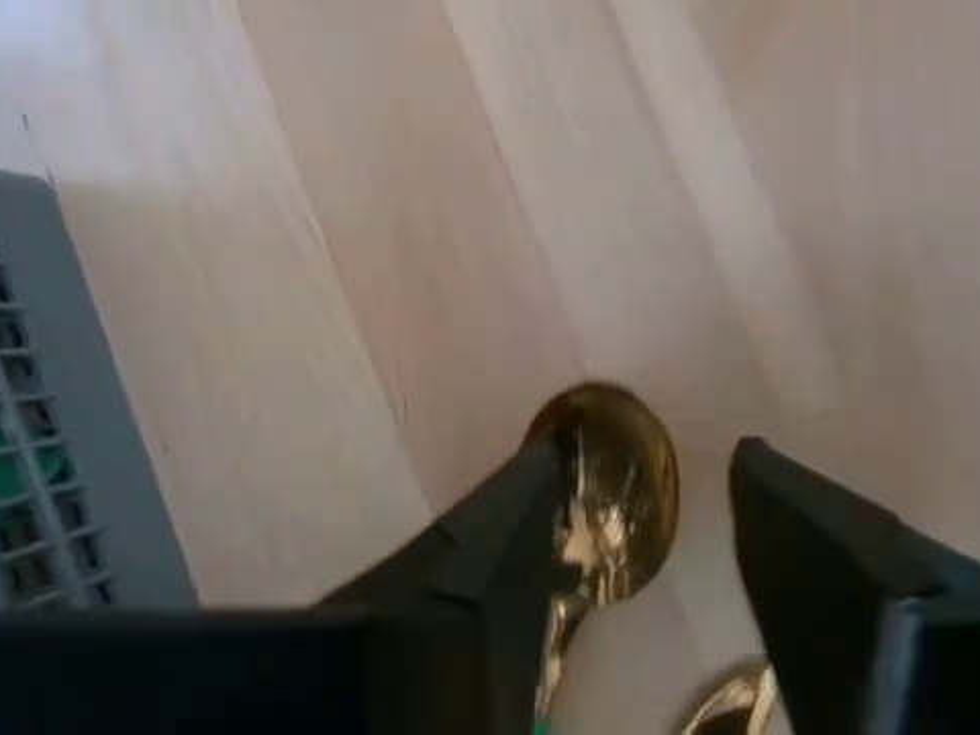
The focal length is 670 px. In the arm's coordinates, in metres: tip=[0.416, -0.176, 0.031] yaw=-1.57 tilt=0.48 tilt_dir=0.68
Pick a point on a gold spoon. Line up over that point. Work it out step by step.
Gold spoon: at (605, 486)
Going straight down, the gripper lands at: (672, 457)
Error right in the picture ≈ -0.012 m
Error up in the picture ≈ -0.005 m
Picture right, in the arm's axes = (cos(yaw), sin(yaw)) = (cos(-1.57), sin(-1.57)) = (0.001, -1.000)
Picture up, in the arm's axes = (-sin(yaw), cos(yaw)) = (1.000, 0.001)
Move = error right × picture right + error up × picture up = -0.012 × (0.001, -1.000) + (-0.005) × (1.000, 0.001) = (-0.005, 0.012) m
Goal = tip + move = (0.416, -0.176) + (-0.005, 0.012) = (0.411, -0.164) m
Distance to move = √((-0.005)² + 0.012²) = 0.013 m
Lined up before moving (within 0.02 m)? 0.013 < 0.02, so yes
